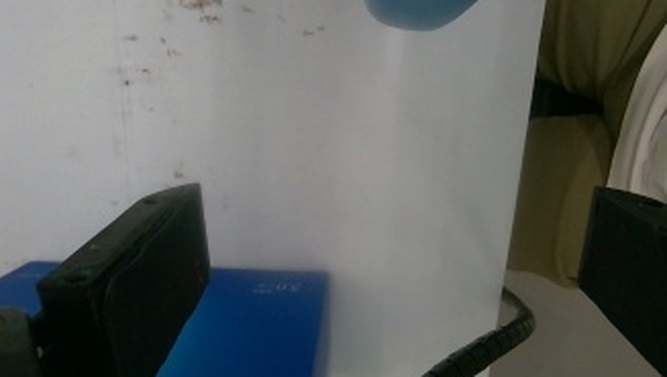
Question: what depth is the spot at pixel (54, 229) at
Report lengths in inches. Reply in plain English.
Answer: By my estimate, the spot at pixel (54, 229) is 14.2 inches from the camera.

Question: hey which is further back, the spot at pixel (637, 147) or the spot at pixel (288, 325)
Reply in plain English.
Answer: Depth comparison of the spot at pixel (637, 147) and the spot at pixel (288, 325): the farther is the spot at pixel (637, 147).

Question: Length of the straight line joining the spot at pixel (288, 325) and the spot at pixel (637, 147)? Report lengths in inches. Reply in plain English.
Answer: The estimated distance from the spot at pixel (637, 147) to the spot at pixel (288, 325) is 13.3 inches.

Question: When you look at this photo, can you tell me which of the two, the spot at pixel (498, 45) or the spot at pixel (394, 318), is positioned farther away from the camera that took it? Reply in plain English.
Answer: For the spot at pixel (498, 45) versus the spot at pixel (394, 318), the deeper object is the spot at pixel (394, 318).

Question: What distance separates the spot at pixel (398, 288) from the camera? Report lengths in inches. Reply in plain English.
Answer: The range from the camera to the spot at pixel (398, 288) is 14.0 inches.

Question: distance from camera to the spot at pixel (5, 76)? Report lengths in inches. Reply in plain English.
Answer: The depth of the spot at pixel (5, 76) is 13.0 inches.

Question: Distance of the spot at pixel (54, 229) relative to the spot at pixel (398, 288)? Report lengths in inches. Reply in plain English.
Answer: Measured point to point, the spot at pixel (398, 288) and the spot at pixel (54, 229) are 11.0 inches apart.

